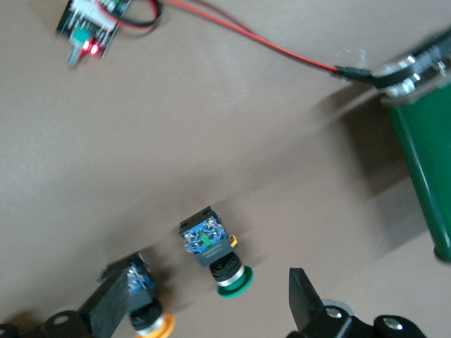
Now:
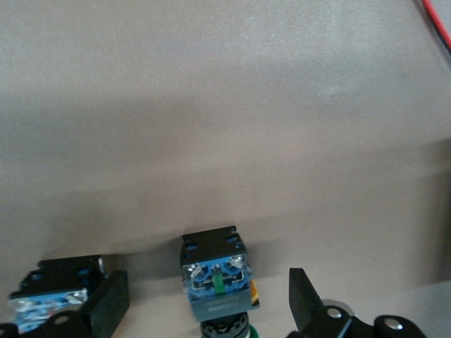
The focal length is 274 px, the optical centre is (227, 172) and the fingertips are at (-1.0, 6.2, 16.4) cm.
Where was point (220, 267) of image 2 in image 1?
[202, 229]
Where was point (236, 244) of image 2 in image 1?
[208, 213]
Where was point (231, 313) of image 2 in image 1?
[222, 255]
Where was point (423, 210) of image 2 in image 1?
[335, 150]
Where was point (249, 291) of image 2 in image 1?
[226, 239]
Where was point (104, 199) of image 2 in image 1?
[129, 216]
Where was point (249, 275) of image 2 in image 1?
[221, 229]
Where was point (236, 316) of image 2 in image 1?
[227, 257]
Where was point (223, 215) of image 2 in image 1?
[199, 201]
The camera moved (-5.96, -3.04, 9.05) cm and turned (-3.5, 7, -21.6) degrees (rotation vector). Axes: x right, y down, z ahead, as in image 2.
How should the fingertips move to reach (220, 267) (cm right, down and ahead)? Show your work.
Same point in image 1: (202, 229)
Lens distortion: small
With the camera's turn undone = (202, 229) rotated by (3.5, -7, 21.6) degrees = (152, 194)
Disparity in y = 194 - 267 = -73 px
Pixels from centre = 194 - 172 = 22 px
Depth = (focal length * move down - pixels from centre * move ahead) / disparity = (274 * (-3.04) - 22 * 9.05) / (-73) = (-832.96 - 199.1) / (-73) = -1032.06 / (-73) = 14.1 cm
Right of the camera = (x - centre x) * depth / focal length = (220 - 227) * 14.1 / 274 = -0.4 cm
Down from the camera = (y - centre y) * depth / focal length = (267 - 172) * 14.1 / 274 = 4.9 cm
From the fingertips = (right, down, depth) - fingertips = (-0.4, 4.9, 14.1) - (-1.0, 6.2, 16.4) = (0.6, -1.3, -2.3) cm
Is that point where the fingertips would close? maybe
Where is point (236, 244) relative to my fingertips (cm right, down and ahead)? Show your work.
Same point in image 1: (208, 213)
Lens distortion: small
With the camera's turn undone = (208, 213) rotated by (3.5, -7, 21.6) degrees = (164, 181)
Disparity in x = 164 - 236 = -72 px
Pixels from centre = 164 - 227 = -63 px
Depth = (focal length * move right - pixels from centre * move ahead) / disparity = (274 * (-5.96) - (-63) * 9.05) / (-72) = (-1633.04 - (-570.15)) / (-72) = -1062.89 / (-72) = 14.8 cm
Right of the camera = (x - centre x) * depth / focal length = (236 - 227) * 14.8 / 274 = 0.5 cm
Down from the camera = (y - centre y) * depth / focal length = (244 - 172) * 14.8 / 274 = 3.9 cm
From the fingertips = (right, down, depth) - fingertips = (0.5, 3.9, 14.8) - (-1.0, 6.2, 16.4) = (1.5, -2.3, -1.6) cm
Is that point where the fingertips would close? no
